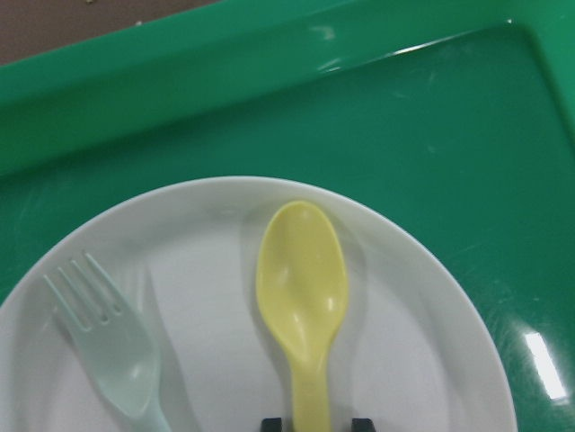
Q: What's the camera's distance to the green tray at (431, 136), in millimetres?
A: 174
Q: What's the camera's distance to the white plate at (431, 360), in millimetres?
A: 158
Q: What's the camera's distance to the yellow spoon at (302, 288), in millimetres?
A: 152
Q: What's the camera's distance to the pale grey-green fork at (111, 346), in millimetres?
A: 150
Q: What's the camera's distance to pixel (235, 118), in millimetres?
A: 171
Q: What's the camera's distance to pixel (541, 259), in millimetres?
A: 170
